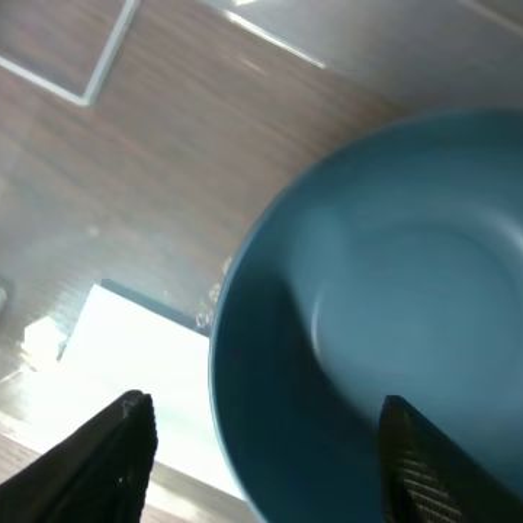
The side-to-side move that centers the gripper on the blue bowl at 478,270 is 4 in right.
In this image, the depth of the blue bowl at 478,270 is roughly 8 in.
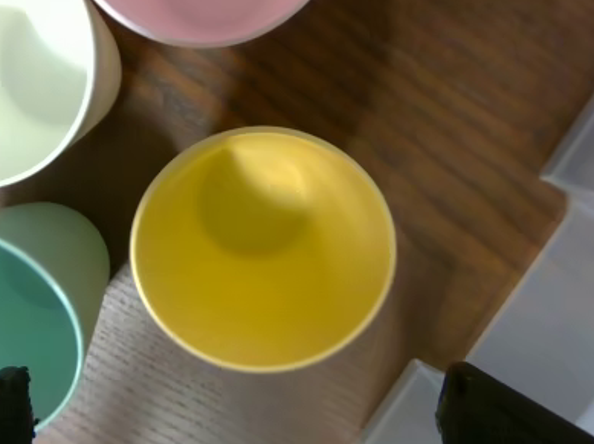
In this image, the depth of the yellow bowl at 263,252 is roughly 9 in.
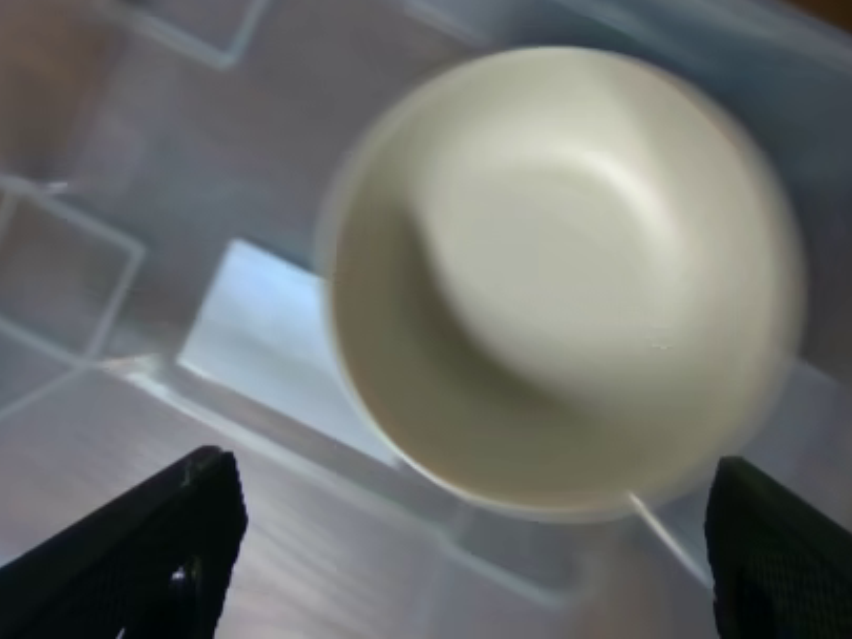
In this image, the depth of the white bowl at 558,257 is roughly 12 in.
